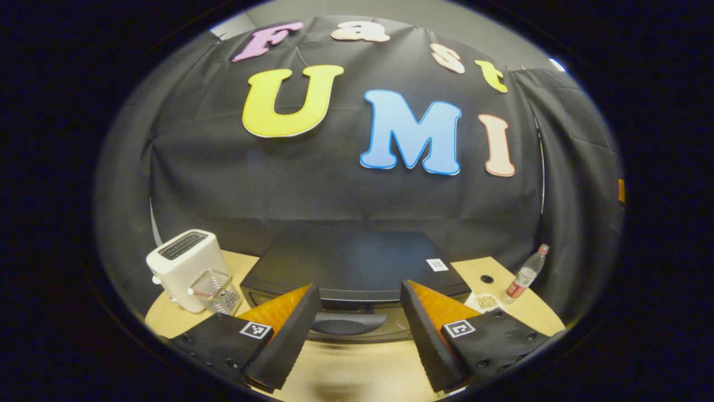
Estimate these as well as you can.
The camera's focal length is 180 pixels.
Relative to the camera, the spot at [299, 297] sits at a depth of 4.5 inches.
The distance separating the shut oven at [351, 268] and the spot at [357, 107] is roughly 19.5 inches.
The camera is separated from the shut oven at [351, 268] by 10.4 inches.
